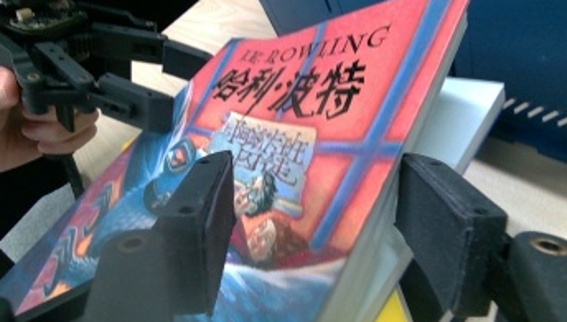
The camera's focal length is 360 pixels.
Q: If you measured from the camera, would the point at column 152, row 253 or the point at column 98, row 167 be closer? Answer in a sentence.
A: That would be the point at column 152, row 253.
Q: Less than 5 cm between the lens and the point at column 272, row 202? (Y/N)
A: N
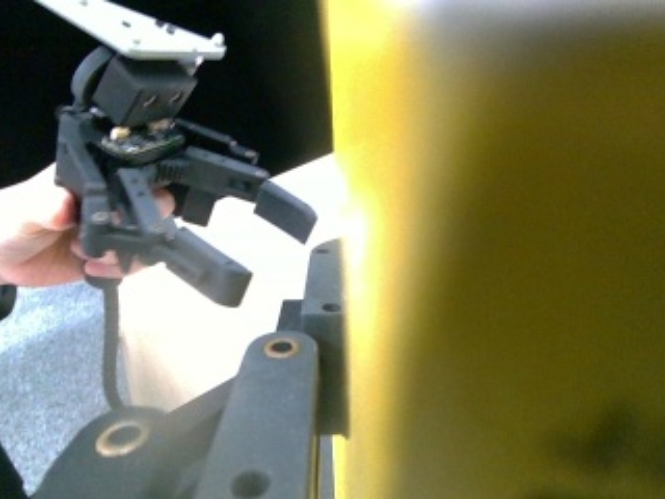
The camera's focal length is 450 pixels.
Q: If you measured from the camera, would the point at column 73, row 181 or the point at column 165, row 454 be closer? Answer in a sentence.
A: That would be the point at column 165, row 454.
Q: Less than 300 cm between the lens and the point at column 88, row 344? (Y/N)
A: Y
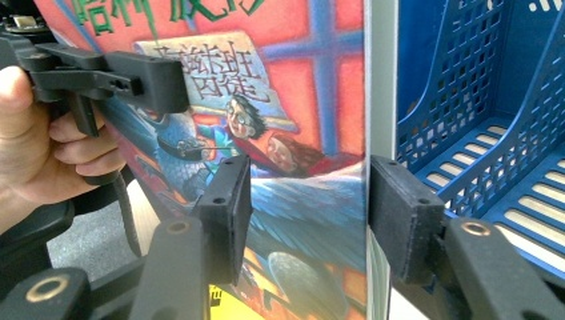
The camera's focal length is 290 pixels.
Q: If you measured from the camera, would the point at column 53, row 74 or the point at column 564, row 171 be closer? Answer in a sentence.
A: That would be the point at column 53, row 74.
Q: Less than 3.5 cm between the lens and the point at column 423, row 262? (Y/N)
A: N
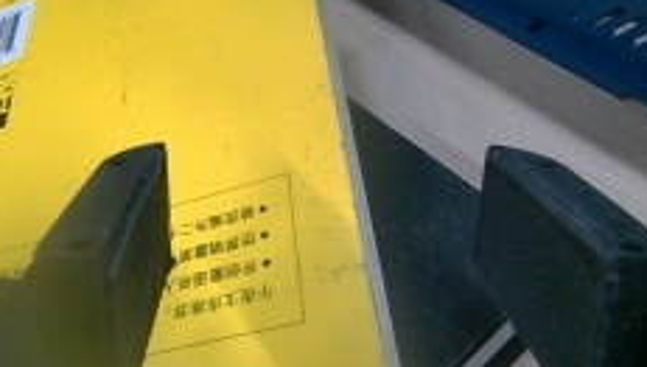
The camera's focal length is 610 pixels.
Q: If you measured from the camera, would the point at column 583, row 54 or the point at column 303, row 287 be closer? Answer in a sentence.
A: That would be the point at column 303, row 287.
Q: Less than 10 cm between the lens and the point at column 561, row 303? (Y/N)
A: Y
